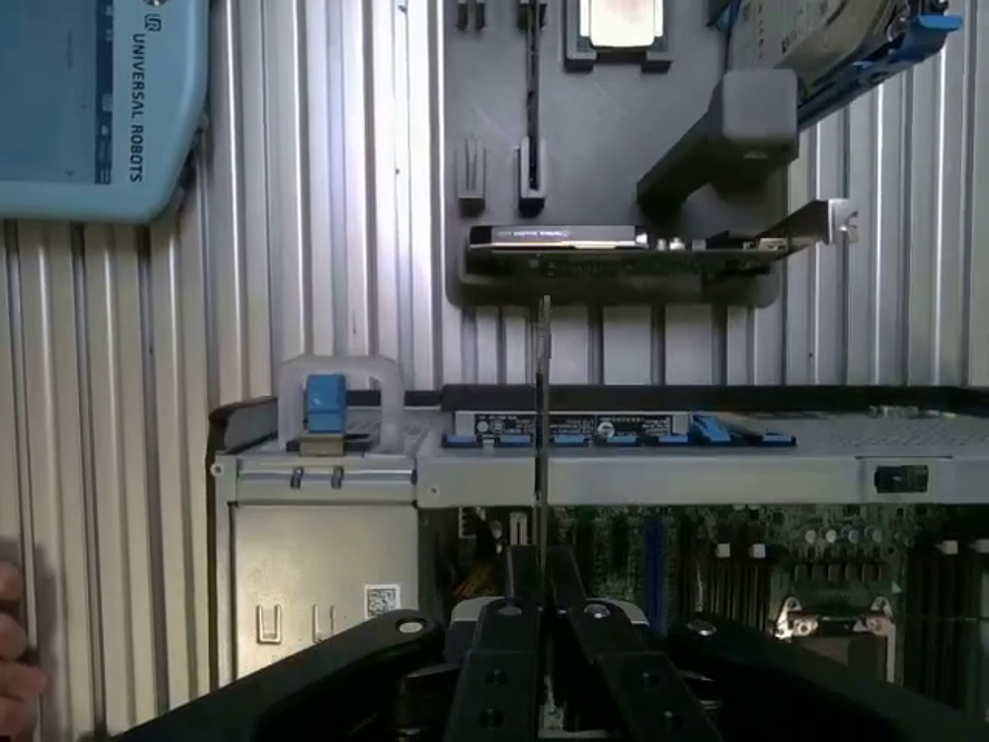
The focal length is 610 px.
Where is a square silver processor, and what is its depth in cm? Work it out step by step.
Location: (615, 23)
Endpoints: (580, 24), (663, 24)
Size in the image = 663 - 580 = 83 px
Real size ≈ 4.9 cm
Distance = focal length * real size / size in the image = 610 * 4.9 / 83 = 36.0 cm
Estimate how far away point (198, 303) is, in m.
0.38
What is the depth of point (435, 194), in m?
0.38
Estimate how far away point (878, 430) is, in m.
0.29
